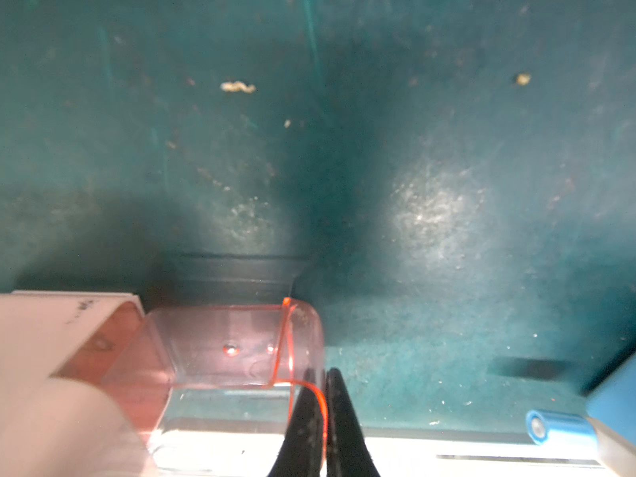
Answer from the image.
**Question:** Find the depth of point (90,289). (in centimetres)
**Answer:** ~9.5 centimetres

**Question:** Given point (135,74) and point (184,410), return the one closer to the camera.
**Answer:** point (135,74)

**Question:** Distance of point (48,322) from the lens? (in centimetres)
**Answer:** ~7.7 centimetres

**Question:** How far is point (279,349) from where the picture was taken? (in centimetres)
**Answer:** ~9.5 centimetres

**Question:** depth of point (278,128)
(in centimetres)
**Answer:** ~6.7 centimetres

